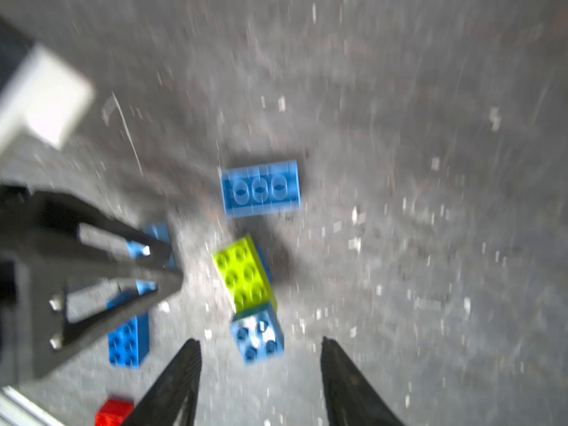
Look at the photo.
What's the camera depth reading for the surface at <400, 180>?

21.7 cm

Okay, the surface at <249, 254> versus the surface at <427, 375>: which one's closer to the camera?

the surface at <249, 254>

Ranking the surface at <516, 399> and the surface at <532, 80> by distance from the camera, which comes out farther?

the surface at <516, 399>

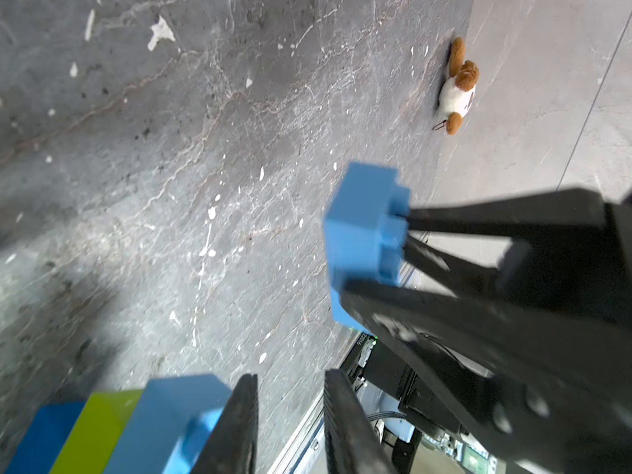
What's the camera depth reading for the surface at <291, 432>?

34.4 cm

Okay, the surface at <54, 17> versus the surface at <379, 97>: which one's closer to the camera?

the surface at <54, 17>

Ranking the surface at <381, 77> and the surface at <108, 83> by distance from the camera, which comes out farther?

the surface at <381, 77>

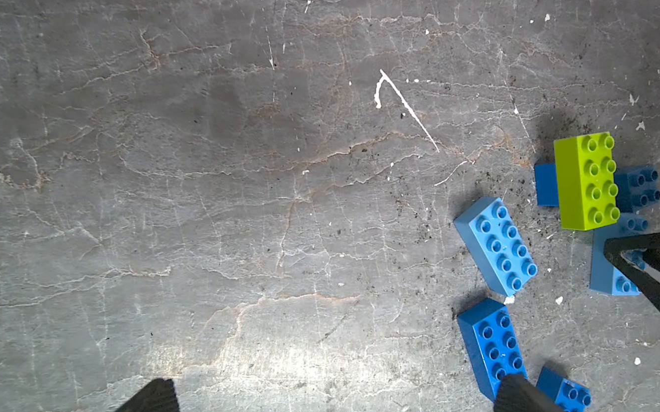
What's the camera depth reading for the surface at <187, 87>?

20.4 cm

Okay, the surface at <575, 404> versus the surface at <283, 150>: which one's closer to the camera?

the surface at <283, 150>

